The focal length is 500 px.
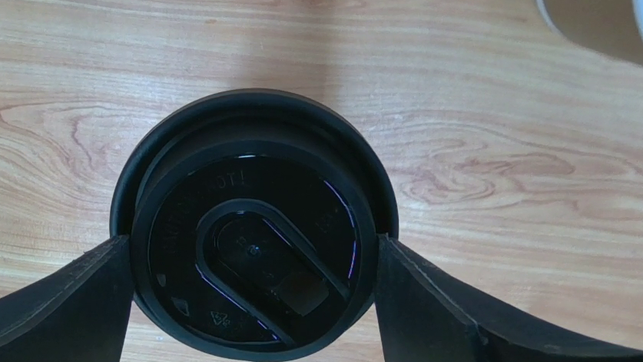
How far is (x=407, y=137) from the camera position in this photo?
25.0cm

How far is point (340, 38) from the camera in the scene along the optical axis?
0.234 meters

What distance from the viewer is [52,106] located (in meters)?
0.234

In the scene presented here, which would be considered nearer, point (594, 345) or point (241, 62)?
point (594, 345)

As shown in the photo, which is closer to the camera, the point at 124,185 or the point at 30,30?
the point at 124,185

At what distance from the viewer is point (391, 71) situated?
24.0 centimetres

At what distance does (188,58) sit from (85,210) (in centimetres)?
10.0

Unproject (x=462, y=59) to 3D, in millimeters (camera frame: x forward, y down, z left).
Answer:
(241, -56, -64)

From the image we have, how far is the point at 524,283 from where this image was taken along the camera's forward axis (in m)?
0.278

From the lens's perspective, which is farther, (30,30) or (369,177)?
(30,30)

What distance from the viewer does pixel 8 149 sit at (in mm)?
239

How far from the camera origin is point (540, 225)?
0.268 m

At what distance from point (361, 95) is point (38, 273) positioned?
20.3 centimetres

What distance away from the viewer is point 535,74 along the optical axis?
0.803ft

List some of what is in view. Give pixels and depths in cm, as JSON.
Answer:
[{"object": "black lid", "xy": [250, 212], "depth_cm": 13.8}]

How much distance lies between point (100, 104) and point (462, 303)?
20.5 centimetres

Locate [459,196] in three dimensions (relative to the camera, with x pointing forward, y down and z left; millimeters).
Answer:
(261, 8, -68)

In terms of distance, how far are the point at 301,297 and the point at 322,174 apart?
3.8 centimetres
